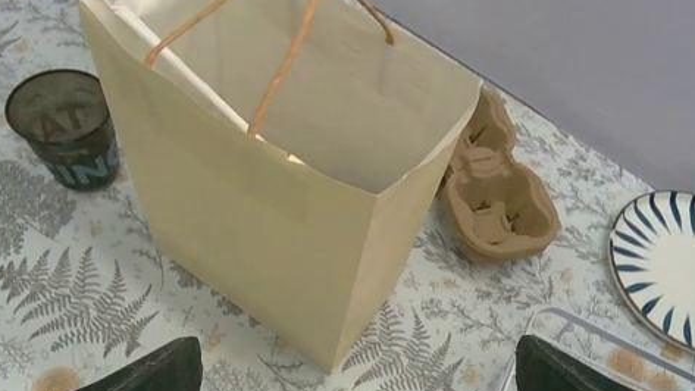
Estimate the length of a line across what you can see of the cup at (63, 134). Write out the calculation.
True size ≈ 11.0 cm
Opposite edges: (44, 73), (81, 190)
Size in pixels = √((81 - 44)² + (190 - 73)²) = 123 px
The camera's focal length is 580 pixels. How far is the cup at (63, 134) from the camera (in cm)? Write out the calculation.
Depth = focal length × true size / size in pixels = 580 × 11.0 / 123 = 51.9 cm
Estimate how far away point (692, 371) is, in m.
0.577
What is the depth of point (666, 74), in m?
0.611
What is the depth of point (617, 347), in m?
0.578
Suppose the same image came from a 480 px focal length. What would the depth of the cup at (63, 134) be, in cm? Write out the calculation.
Depth = focal length × true size / size in pixels = 480 × 11.0 / 123 = 42.9 cm
